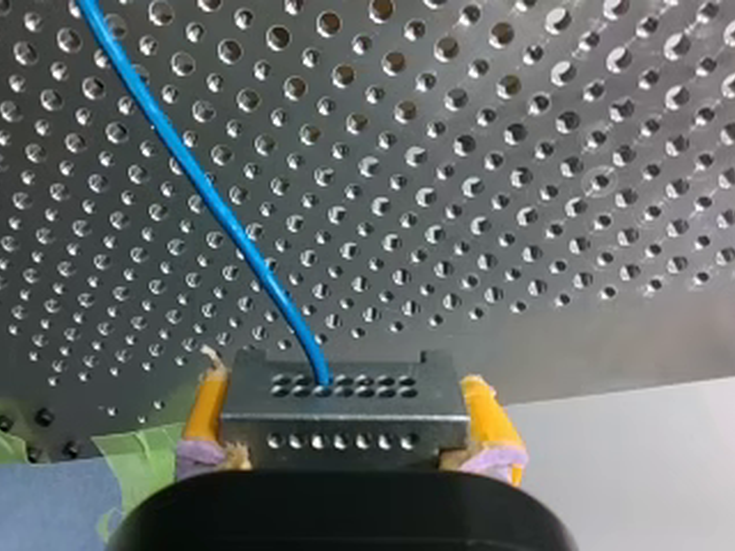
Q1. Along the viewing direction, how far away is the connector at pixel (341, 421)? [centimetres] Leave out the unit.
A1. 11.0

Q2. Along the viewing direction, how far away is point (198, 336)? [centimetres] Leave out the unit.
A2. 35.9

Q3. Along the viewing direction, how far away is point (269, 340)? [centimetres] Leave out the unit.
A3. 35.9

